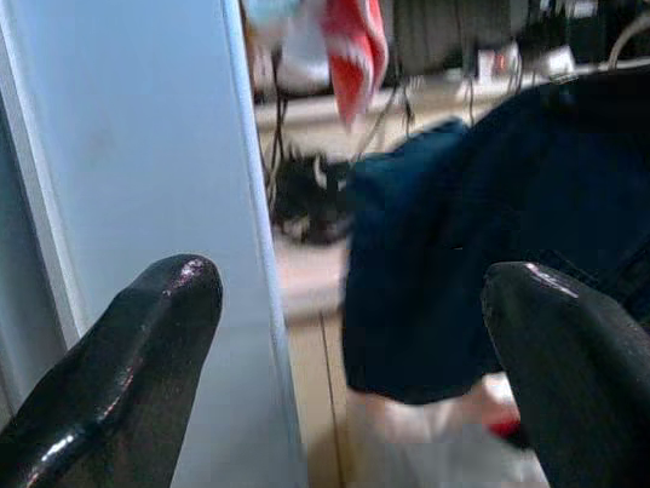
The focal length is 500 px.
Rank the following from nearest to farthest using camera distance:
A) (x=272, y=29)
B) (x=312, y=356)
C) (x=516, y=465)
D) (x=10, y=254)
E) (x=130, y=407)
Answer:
(x=130, y=407) < (x=10, y=254) < (x=516, y=465) < (x=272, y=29) < (x=312, y=356)

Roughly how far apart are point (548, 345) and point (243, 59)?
276 millimetres

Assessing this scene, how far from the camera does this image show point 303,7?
40.1 cm

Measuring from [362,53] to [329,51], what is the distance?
0.101ft

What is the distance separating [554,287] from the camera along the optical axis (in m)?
0.084

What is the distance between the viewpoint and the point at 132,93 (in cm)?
28.9

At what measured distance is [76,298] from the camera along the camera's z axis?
0.310m

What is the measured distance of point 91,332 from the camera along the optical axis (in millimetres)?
70

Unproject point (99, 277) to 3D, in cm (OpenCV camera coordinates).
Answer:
(-14.6, 2.2, 31.5)

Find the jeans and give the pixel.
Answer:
(489, 231)

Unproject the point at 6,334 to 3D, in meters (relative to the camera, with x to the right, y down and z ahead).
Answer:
(-0.198, 0.056, 0.299)

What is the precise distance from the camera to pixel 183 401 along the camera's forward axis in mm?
84

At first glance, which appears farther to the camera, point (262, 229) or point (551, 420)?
point (262, 229)

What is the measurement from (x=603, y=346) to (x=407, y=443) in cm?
32.5

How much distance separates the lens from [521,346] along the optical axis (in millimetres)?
90

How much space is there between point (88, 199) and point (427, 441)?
28.7cm

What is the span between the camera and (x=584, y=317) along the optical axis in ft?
0.243
